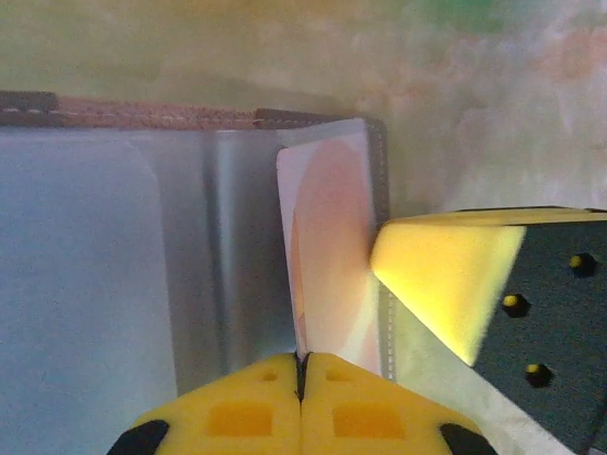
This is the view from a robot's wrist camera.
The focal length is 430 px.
Roughly how far is the flat grey-silver two-panel card holder at (56, 283) from the table at (276, 42) in the actual scene?
0.082 m
Camera-to-table at (276, 42) range?
0.118 m
Is the flat grey-silver two-panel card holder at (56, 283) less than 0.055 m away from where the picture was taken? (Y/N)
N
